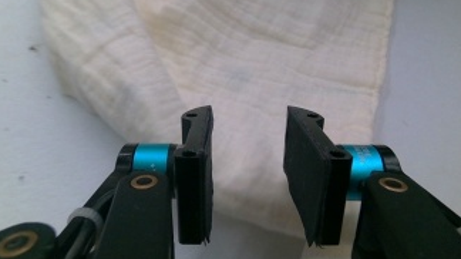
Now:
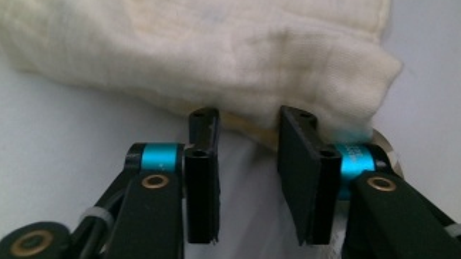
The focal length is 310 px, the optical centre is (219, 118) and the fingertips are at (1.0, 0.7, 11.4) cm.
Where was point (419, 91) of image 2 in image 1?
[411, 140]
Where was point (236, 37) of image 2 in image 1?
[259, 94]
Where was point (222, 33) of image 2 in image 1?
[247, 90]
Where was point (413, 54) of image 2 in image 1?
[407, 109]
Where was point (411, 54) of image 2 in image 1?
[406, 108]
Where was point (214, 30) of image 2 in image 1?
[240, 88]
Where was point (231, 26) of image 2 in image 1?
[254, 84]
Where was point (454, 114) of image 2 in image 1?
[443, 159]
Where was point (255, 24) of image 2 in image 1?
[274, 83]
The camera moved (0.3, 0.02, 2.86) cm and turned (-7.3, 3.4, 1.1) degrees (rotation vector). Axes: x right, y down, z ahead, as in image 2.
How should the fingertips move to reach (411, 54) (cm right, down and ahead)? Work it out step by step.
In image 1: (406, 108)
Lens distortion: small
Without the rotation = (406, 108) rotated by (7.3, -3.4, -1.1) degrees = (383, 66)
Shift in x = 383 - 411 = -28 px
Pixels from centre = 383 - 219 = 164 px
Depth = (focal length * move right - pixels from centre * move ahead) / shift = (310 * 0.3 - 164 * 2.86) / (-28) = (93 - 469.04) / (-28) = -376.04 / (-28) = 13.4 cm
Right of the camera = (x - centre x) * depth / focal length = (411 - 219) * 13.4 / 310 = 8.3 cm
Down from the camera = (y - centre y) * depth / focal length = (54 - 118) * 13.4 / 310 = -2.8 cm
From the fingertips = (right, down, depth) - fingertips = (8.3, -2.8, 13.4) - (1.0, 0.7, 11.4) = (7.3, -3.5, 2.0) cm
If I closed now, would that point be between the fingertips? no
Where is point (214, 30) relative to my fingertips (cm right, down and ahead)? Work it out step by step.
In image 1: (240, 88)
Lens distortion: small
Without the rotation = (240, 88) rotated by (7.3, -3.4, -1.1) degrees = (221, 47)
Shift in y = 47 - 30 = 17 px
Pixels from centre = 47 - 118 = -71 px
Depth = (focal length * move down - pixels from centre * move ahead) / shift = (310 * 0.02 - (-71) * 2.86) / 17 = (6.2 - (-203.06)) / 17 = 209.26 / 17 = 12.3 cm
Right of the camera = (x - centre x) * depth / focal length = (214 - 219) * 12.3 / 310 = -0.2 cm
Down from the camera = (y - centre y) * depth / focal length = (30 - 118) * 12.3 / 310 = -3.5 cm
From the fingertips = (right, down, depth) - fingertips = (-0.2, -3.5, 12.3) - (1.0, 0.7, 11.4) = (-1.2, -4.2, 0.9) cm
If I closed now, would that point be between the fingertips? no
